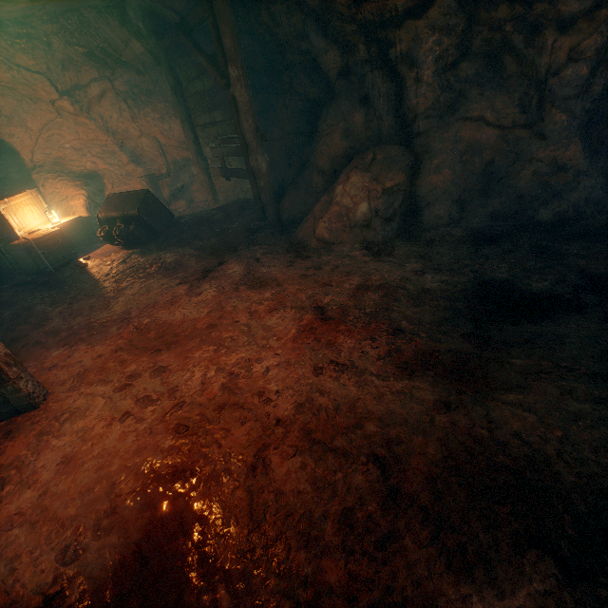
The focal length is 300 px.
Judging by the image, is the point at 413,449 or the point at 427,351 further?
the point at 427,351

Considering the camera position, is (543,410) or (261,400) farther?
(261,400)

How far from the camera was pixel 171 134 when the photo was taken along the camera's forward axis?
31.8 ft

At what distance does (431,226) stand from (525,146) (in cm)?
188

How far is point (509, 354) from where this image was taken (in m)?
2.81

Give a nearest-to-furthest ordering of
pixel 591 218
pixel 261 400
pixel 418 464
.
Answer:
pixel 418 464 → pixel 261 400 → pixel 591 218

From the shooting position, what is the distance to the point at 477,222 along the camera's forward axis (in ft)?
17.6

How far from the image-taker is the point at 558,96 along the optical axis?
461 cm

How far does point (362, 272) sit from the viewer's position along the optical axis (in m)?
4.61

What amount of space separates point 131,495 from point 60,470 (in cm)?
93

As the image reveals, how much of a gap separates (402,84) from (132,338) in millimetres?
6436

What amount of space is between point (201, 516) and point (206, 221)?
7788mm

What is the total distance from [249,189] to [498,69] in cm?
720

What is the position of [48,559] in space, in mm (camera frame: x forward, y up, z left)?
(2096, -1758, 1758)

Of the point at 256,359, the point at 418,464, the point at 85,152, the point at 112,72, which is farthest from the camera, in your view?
the point at 85,152

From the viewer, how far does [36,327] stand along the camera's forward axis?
207 inches

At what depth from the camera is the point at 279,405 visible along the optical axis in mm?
2881

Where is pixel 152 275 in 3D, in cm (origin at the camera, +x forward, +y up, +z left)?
(620, 57, 309)

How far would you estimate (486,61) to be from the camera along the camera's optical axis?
5348 millimetres

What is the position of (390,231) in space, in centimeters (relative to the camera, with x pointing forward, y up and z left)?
(566, 135, -162)

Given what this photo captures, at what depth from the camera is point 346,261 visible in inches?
198

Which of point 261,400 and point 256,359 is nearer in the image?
point 261,400

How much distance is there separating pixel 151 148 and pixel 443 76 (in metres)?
9.34
